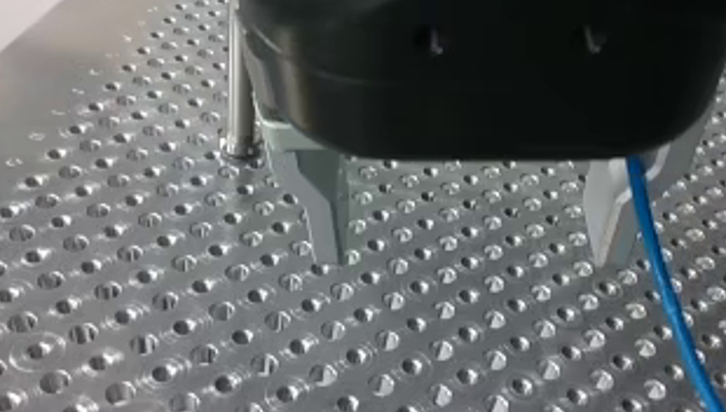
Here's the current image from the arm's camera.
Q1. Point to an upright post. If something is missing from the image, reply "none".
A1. (240, 111)

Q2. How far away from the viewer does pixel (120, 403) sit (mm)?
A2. 226

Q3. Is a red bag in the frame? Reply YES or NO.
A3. NO

